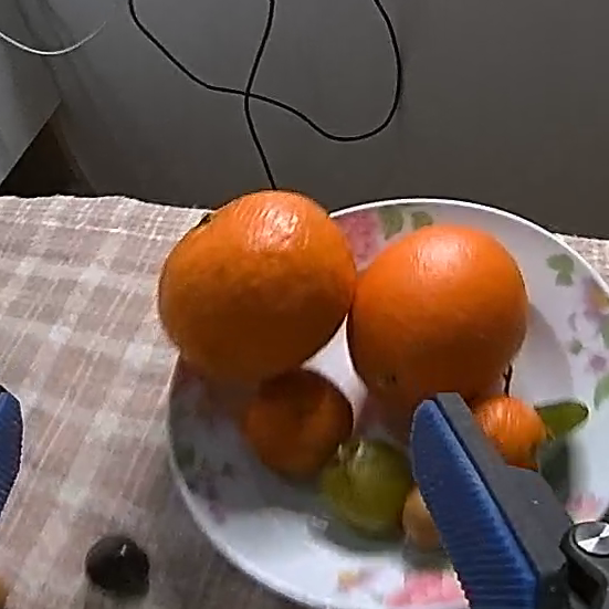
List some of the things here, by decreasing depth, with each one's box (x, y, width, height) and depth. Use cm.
dark round fruit: [85, 535, 65, 62], 23.2 cm
large orange: [158, 191, 199, 194], 21.9 cm
large orange: [348, 225, 180, 186], 21.4 cm
green fruit: [319, 439, 95, 98], 21.2 cm
small yellow fruit: [401, 489, 40, 61], 19.8 cm

